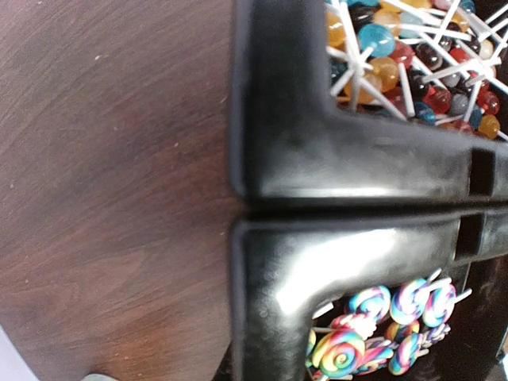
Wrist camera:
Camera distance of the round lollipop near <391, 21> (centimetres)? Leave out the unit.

9.8

